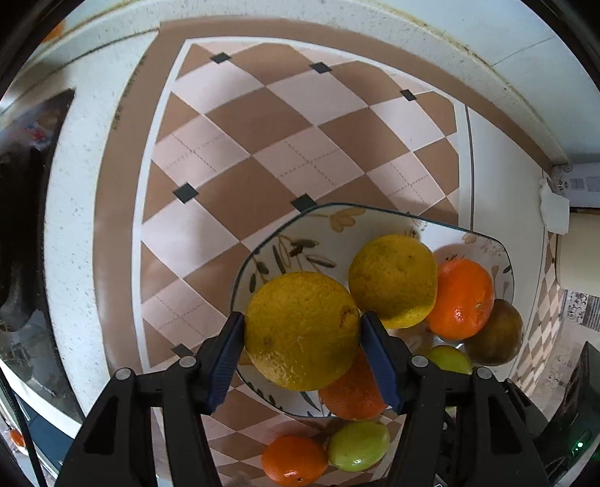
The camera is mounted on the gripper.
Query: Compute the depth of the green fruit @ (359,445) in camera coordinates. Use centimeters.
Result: 13.9 centimeters
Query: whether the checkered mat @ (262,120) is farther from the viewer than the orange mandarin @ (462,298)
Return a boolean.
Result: True
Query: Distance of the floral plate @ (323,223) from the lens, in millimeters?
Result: 140 millimeters
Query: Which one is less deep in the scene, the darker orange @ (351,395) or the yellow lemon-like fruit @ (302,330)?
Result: The yellow lemon-like fruit
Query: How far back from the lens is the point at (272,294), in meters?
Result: 0.100 meters
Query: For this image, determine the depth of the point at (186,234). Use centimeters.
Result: 14.8 centimeters
